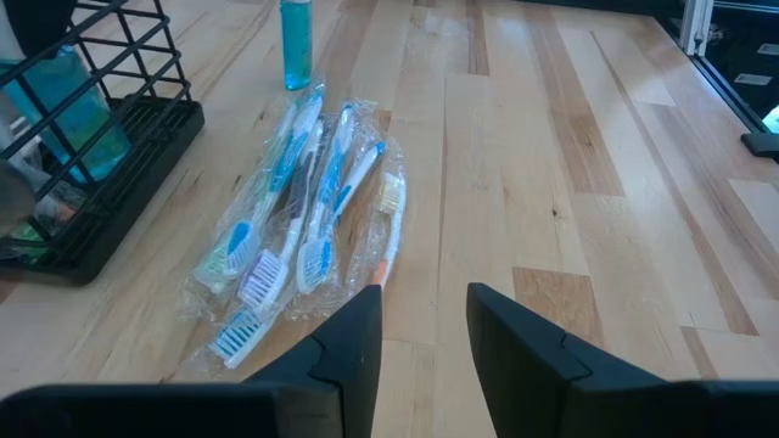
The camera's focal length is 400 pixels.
[INFO] the small blue bottle @ column 298, row 78 side relative to gripper (left/right): left
[INFO] Gripper-view vertical move to the small blue bottle @ column 298, row 78: up
[INFO] the toothbrush @ column 263, row 284 forward offset from the fingertips along the gripper's pointing direction: 64 mm
[INFO] fingers to the small blue bottle @ column 298, row 78 forward along the gripper's axis: 262 mm
